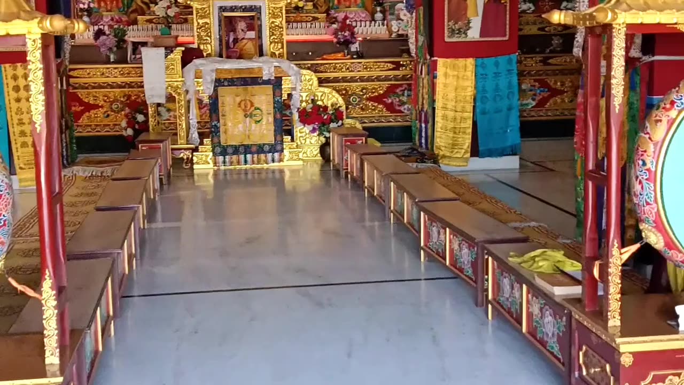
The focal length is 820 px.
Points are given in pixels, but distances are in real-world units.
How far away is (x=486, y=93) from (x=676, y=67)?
12.8 ft

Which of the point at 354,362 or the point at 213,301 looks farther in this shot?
the point at 213,301

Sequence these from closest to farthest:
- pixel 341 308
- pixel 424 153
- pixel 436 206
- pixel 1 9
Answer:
pixel 1 9, pixel 341 308, pixel 436 206, pixel 424 153

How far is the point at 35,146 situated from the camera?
7.79ft

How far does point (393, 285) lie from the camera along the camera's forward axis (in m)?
4.25

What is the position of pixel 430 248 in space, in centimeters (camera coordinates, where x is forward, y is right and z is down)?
(456, 49, 31)

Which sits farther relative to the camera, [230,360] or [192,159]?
[192,159]

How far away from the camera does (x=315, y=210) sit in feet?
20.2

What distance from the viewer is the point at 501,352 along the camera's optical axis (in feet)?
10.7

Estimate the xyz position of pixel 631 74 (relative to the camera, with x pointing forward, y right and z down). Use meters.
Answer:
(4.00, 1.41, -0.58)

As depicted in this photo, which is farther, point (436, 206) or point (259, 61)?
point (259, 61)

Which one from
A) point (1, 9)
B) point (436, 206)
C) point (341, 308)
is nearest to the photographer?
point (1, 9)

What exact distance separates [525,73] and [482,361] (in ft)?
25.8

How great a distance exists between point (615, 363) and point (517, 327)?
75 centimetres

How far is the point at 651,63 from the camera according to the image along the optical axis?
12.6 ft

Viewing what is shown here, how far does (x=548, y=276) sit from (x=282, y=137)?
5.80 m

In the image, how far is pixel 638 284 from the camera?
387 cm

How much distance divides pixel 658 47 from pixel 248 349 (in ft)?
7.68

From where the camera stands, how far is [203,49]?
9.28m

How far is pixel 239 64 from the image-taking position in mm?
8484

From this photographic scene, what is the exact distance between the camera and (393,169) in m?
5.99

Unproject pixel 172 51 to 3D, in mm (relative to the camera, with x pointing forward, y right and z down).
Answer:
(8617, -1780, -1488)

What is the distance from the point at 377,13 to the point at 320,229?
5.77 metres
